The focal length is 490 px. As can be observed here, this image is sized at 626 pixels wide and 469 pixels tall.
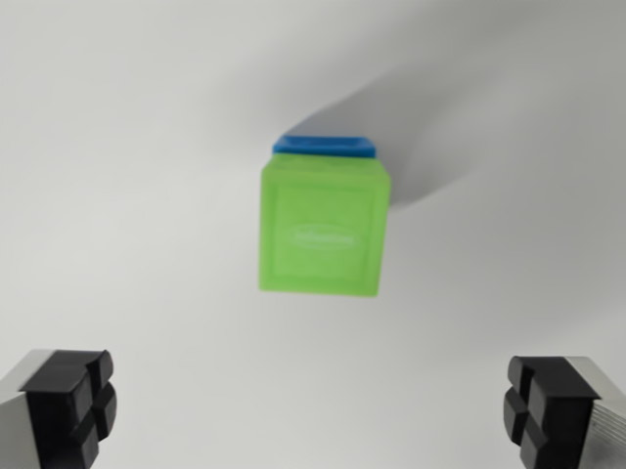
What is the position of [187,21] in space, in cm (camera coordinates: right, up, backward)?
(-7.5, 12.2, -28.3)

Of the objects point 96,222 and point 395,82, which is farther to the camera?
point 96,222

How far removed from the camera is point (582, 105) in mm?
296

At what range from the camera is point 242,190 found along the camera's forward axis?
0.31 metres

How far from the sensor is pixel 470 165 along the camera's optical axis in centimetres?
30.7

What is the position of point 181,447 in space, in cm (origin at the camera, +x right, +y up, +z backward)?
(-10.2, -15.6, -36.7)

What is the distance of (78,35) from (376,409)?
0.31 metres

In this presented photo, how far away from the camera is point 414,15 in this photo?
28.1cm

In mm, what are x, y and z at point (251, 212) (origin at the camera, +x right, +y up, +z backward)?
(-43, 15, -316)

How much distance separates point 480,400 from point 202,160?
253mm

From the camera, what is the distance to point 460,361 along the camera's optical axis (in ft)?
1.14

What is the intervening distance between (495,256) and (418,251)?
5.0 cm

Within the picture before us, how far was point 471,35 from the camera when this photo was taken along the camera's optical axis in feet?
0.93

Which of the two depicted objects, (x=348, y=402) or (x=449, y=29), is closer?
(x=449, y=29)

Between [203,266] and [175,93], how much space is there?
0.360 feet

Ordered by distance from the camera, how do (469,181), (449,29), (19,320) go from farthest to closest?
(19,320)
(469,181)
(449,29)

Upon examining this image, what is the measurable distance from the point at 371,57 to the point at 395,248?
0.12 m

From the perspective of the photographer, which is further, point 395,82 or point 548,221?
point 548,221

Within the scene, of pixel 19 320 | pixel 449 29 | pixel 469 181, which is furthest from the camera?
pixel 19 320

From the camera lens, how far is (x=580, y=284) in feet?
1.08

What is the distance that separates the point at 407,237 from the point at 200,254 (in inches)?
5.33

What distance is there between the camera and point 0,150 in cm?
30.4

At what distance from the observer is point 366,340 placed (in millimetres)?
342
